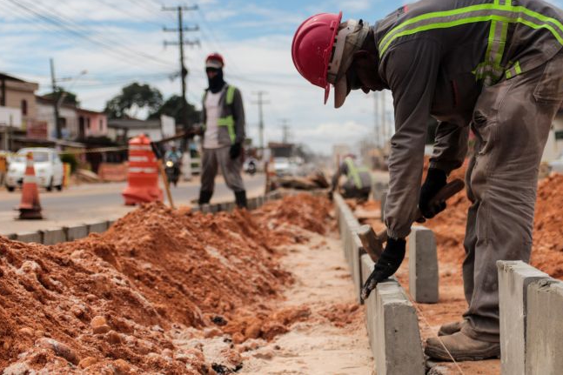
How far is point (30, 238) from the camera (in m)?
6.137
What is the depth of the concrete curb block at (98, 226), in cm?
760.5
